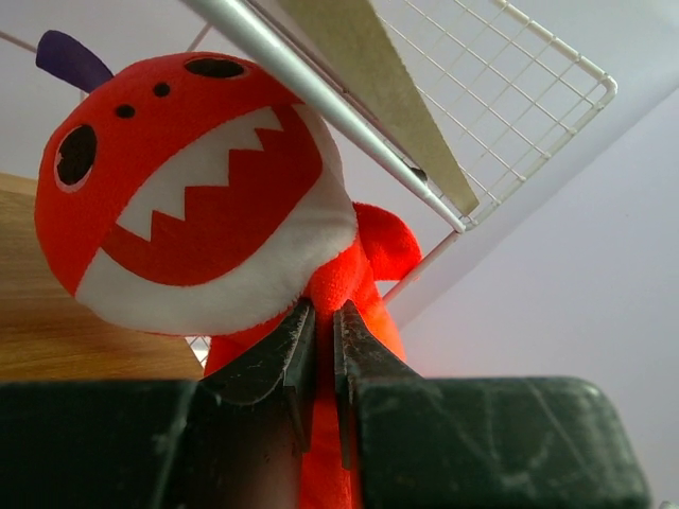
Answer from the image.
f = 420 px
Question: how far away is the red shark @ (203, 191) from the camera in this shot
Report lengths in centimeters. Tell me briefly.
Answer: Somewhere near 12.6cm.

Question: In this image, is the surface at (442, 347) over 200cm away from the camera? (Y/N)
Answer: N.

Question: What's the depth of the surface at (98, 128) in this frame? Report lengths in centimeters. Answer in a sentence.
Answer: I'd say 13.2cm.

Question: Give me the difference in range between the surface at (158, 210) and the shelf @ (366, 80), the first being farther. Report lengths in centimeters. Answer in a sentence.
Answer: That's about 6.2cm.

Question: The surface at (472, 281) — depth? Report lengths in centimeters. Answer in a sentence.
Answer: The depth is 91.2cm.

